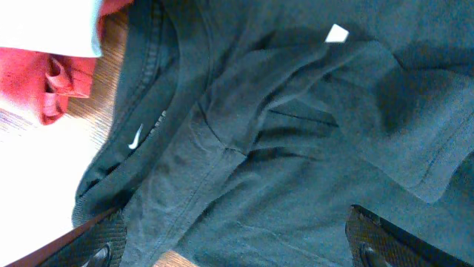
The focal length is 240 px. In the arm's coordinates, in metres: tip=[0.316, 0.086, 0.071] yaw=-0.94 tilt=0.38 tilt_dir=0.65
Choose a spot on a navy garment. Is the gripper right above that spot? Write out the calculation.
Navy garment: pixel (301, 127)
Where the gripper would land: (237, 173)
Offset right in the image ≈ 0.045 m
Offset up in the image ≈ 0.033 m
Image right, in the arm's axes = (cos(yaw), sin(yaw)) = (cos(-0.94), sin(-0.94)) = (0.590, -0.808)
Image up, in the arm's axes = (-sin(yaw), cos(yaw)) = (0.808, 0.590)
Move = offset right × image right + offset up × image up = 0.045 × (0.590, -0.808) + 0.033 × (0.808, 0.590) = (0.053, -0.017) m
New position = tip + move = (0.316, 0.086) + (0.053, -0.017) = (0.369, 0.069) m
Distance to move = √(0.053² + (-0.017)²) = 0.056 m
Lined up (within 0.02 m)? 0.056 ≥ 0.02, so no
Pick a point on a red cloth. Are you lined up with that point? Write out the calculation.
Red cloth: pixel (45, 78)
Where the gripper would land: (237, 173)
Offset right in the image ≈ -0.115 m
Offset up in the image ≈ 0.062 m
Image right, in the arm's axes = (cos(yaw), sin(yaw)) = (cos(-0.94), sin(-0.94)) = (0.590, -0.808)
Image up, in the arm's axes = (-sin(yaw), cos(yaw)) = (0.808, 0.590)
Move = offset right × image right + offset up × image up = -0.115 × (0.590, -0.808) + 0.062 × (0.808, 0.590) = (-0.018, 0.130) m
New position = tip + move = (0.316, 0.086) + (-0.018, 0.130) = (0.298, 0.216) m
Distance to move = √((-0.018)² + 0.130²) = 0.131 m
Lined up (within 0.02 m)? 0.131 ≥ 0.02, so no
